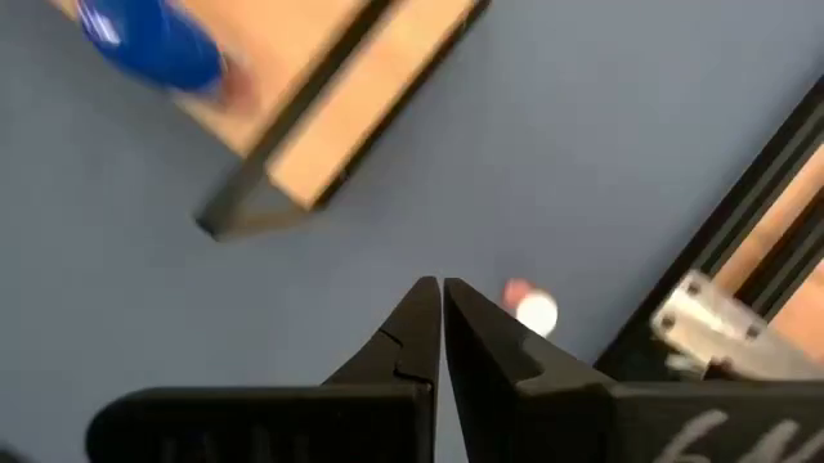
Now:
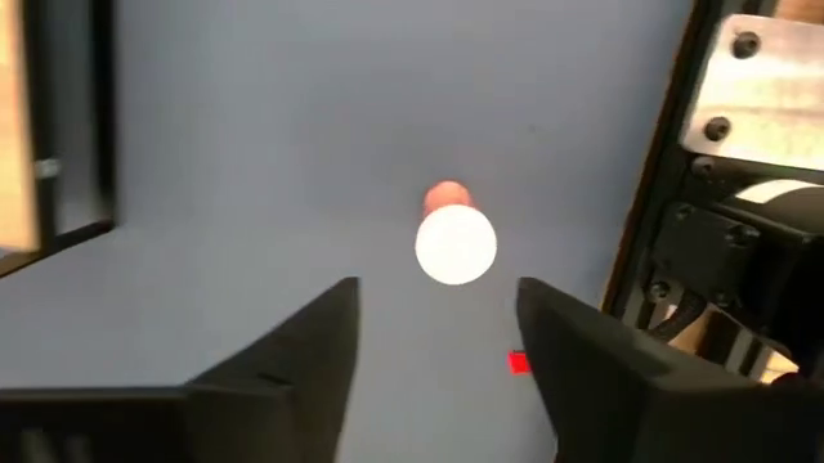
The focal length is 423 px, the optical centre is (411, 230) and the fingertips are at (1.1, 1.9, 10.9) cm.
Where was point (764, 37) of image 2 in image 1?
[703, 289]
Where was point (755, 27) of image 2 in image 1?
[701, 283]
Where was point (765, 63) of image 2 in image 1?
[700, 302]
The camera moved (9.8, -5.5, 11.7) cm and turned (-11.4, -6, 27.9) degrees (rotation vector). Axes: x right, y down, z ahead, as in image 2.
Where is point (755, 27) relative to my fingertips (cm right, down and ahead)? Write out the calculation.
Same point in image 1: (701, 283)
Lens distortion: small
With the camera's turn undone = (701, 283) rotated by (11.4, 6, -27.9) degrees = (749, 33)
Disparity in x = 749 − 755 = -6 px, too small to triangulate
Depth ≈ 14.6 cm
Right of the camera ≈ 12.1 cm
Down from the camera ≈ -7.1 cm
From the fingertips = (right, down, depth) − fingertips = (12.1, -7.1, 14.6) − (1.1, 1.9, 10.9) = (11.0, -9.0, 3.7) cm
Would closing now pinch that exact spot? no
